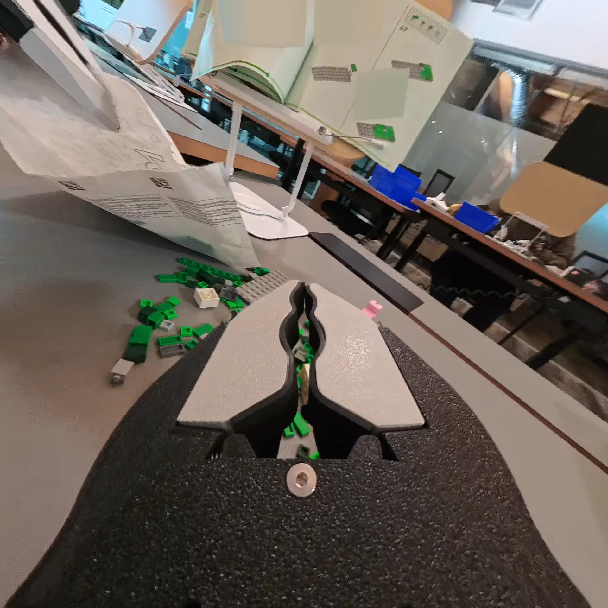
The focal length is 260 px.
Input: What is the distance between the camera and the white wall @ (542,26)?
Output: 252.3 centimetres.
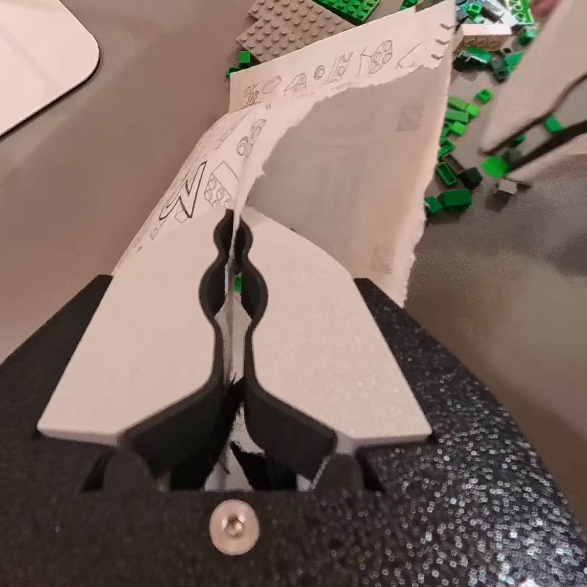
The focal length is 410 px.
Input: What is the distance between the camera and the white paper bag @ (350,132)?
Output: 12.4 centimetres.
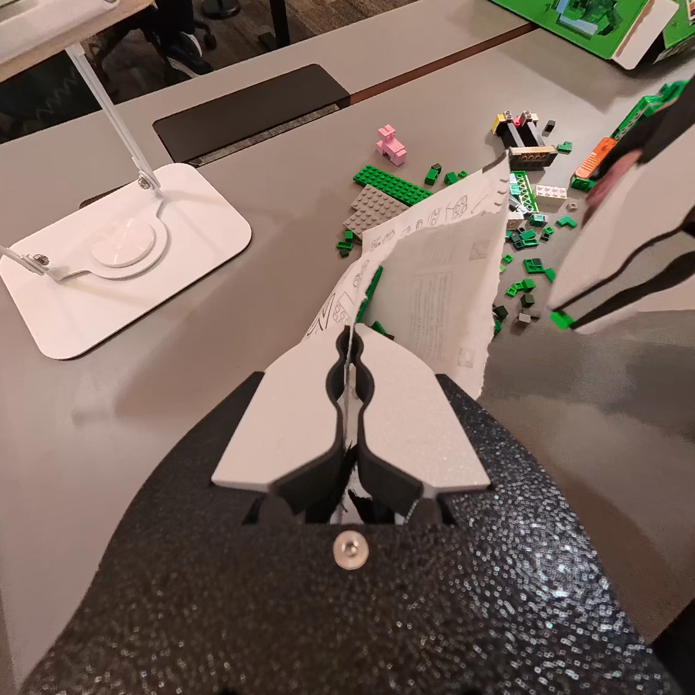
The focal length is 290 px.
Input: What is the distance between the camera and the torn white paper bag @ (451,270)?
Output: 11.6 centimetres.
